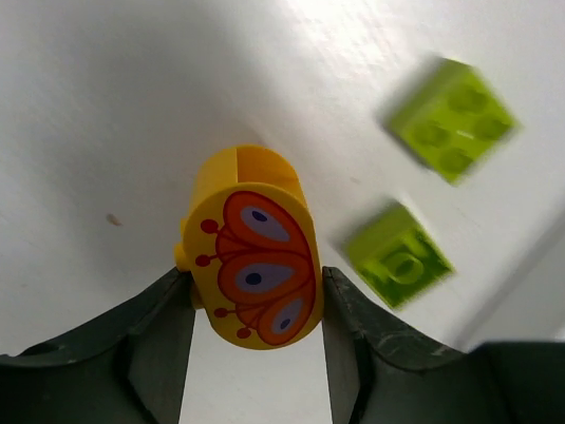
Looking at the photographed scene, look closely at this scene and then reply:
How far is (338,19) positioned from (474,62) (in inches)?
2.16

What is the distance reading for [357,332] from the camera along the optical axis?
0.281ft

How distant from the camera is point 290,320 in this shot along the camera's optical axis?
13.6cm

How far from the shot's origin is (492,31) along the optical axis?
0.153 m

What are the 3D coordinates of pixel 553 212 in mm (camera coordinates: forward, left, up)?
(192, -125, 0)

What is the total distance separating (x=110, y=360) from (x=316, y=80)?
0.396 ft

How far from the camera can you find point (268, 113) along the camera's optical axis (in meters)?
0.158

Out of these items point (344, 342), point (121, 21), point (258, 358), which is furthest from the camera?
point (258, 358)

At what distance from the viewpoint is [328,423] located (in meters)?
0.246

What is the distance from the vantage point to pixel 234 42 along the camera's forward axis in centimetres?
14.6

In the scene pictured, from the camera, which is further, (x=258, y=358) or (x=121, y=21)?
(x=258, y=358)

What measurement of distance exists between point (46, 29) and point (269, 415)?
21.7 centimetres

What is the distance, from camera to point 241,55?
14.8 centimetres

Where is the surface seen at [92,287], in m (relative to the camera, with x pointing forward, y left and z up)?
(0.185, 0.086, -0.034)

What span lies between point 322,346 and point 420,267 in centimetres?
7.4

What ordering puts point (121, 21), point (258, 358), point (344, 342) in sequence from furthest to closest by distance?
point (258, 358)
point (121, 21)
point (344, 342)

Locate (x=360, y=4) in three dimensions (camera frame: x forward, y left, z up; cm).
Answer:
(14.5, -2.7, 7.1)

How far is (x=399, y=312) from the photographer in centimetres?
21.1

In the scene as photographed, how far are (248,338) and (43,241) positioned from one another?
0.100 meters

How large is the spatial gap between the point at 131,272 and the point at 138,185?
4.3 cm

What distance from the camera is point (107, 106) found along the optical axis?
151 mm

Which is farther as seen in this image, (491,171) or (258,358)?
(258,358)

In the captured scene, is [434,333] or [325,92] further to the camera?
[434,333]
